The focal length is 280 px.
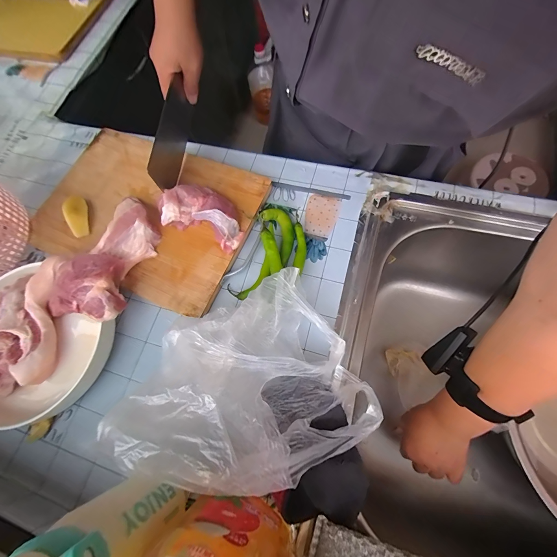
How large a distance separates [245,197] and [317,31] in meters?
0.218

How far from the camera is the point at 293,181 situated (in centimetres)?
43.4

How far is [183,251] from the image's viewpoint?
39.4cm

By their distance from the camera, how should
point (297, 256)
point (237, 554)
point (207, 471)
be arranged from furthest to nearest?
point (297, 256), point (207, 471), point (237, 554)

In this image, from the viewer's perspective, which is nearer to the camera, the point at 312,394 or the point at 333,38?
the point at 333,38

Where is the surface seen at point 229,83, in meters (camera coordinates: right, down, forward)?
(-0.225, -0.905, 1.277)

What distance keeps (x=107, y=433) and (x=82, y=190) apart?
14.78 inches

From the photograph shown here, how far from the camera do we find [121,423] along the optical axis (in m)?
0.262

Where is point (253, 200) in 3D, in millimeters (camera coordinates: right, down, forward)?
(-37, -116, 406)

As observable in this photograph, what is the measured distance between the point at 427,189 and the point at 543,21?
280 millimetres

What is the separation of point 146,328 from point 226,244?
0.160 m

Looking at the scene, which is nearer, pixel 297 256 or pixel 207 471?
pixel 207 471

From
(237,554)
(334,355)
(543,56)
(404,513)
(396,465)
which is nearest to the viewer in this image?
(543,56)

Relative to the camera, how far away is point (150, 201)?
0.422 meters

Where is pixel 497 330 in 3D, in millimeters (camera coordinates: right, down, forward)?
(222, 52, 280)

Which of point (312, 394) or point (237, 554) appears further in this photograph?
point (312, 394)

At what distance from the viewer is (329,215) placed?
409mm

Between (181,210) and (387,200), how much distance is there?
29.4 centimetres

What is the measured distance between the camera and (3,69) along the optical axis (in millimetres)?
574

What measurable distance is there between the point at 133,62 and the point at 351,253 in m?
0.738

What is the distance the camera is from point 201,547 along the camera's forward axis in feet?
0.637

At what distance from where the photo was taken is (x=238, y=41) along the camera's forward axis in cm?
121.7

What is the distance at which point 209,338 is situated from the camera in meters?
0.285
